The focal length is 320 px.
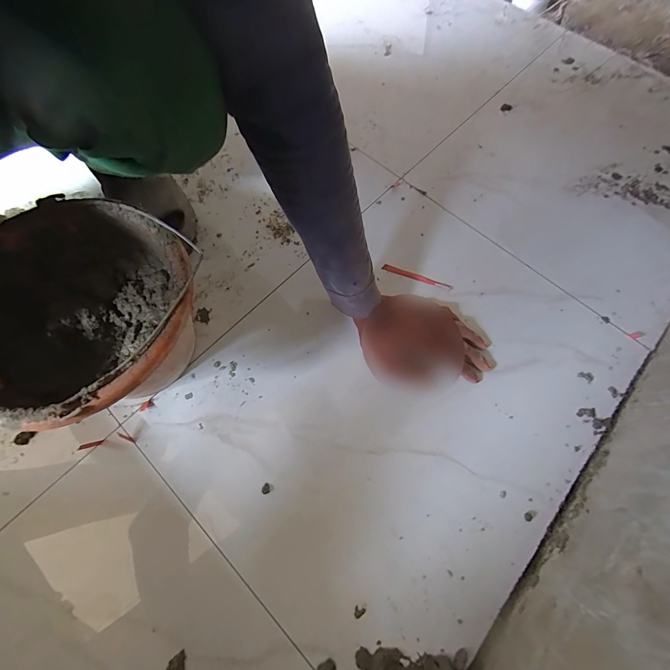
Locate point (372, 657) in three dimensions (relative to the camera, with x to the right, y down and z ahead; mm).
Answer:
(42, 358, 360)

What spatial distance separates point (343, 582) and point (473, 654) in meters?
0.16

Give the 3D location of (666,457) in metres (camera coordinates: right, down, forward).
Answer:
(0.340, 0.125, 0.332)

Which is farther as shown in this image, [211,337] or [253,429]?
[211,337]

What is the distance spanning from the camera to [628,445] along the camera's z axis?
0.39m

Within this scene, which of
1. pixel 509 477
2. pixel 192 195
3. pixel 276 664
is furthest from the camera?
pixel 192 195

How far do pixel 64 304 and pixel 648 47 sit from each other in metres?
1.21

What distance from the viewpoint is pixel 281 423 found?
1.462ft

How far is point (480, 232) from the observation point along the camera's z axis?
548 mm

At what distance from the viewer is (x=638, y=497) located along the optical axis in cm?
33.5

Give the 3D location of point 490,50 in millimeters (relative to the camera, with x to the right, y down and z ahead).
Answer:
(349, -638, 724)

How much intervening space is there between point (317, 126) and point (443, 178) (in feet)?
1.27

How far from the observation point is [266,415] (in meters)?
0.45

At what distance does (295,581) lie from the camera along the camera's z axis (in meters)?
0.38

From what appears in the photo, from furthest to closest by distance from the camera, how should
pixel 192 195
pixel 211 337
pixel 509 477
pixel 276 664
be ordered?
pixel 192 195, pixel 211 337, pixel 509 477, pixel 276 664

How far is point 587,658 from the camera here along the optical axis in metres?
0.27

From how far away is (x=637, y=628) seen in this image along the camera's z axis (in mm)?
245

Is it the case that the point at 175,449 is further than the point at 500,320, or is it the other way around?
the point at 500,320

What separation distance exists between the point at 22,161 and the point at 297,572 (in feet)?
2.43

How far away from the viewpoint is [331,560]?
38.8 cm

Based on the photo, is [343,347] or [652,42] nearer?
[343,347]

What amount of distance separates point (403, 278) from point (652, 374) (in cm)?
38.2

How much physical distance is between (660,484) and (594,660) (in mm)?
171
